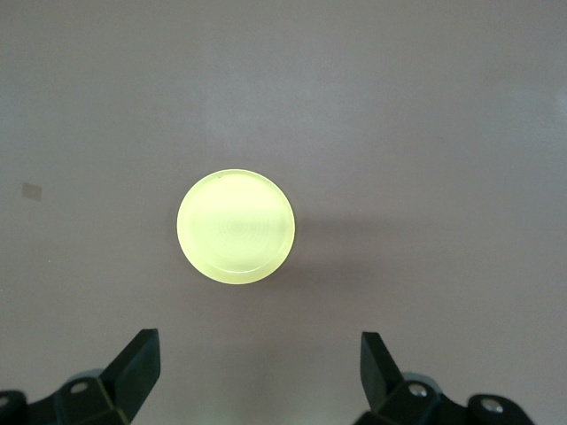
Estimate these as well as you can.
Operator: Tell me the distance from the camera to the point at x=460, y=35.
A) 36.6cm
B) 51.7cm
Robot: B)
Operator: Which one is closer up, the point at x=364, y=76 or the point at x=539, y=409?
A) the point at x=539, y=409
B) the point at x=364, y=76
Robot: B)
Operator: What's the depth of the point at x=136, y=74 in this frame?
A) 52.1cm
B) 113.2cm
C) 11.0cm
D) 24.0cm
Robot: A)
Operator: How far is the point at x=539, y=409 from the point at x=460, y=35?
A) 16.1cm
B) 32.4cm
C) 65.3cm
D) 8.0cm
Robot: C)
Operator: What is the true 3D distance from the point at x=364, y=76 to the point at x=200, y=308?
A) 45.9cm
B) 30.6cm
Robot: A)
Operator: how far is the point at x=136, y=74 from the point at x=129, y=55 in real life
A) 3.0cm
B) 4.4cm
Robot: A)
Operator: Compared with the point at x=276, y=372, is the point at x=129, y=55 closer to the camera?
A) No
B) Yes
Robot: B)
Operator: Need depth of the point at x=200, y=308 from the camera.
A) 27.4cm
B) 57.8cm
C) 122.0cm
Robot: B)
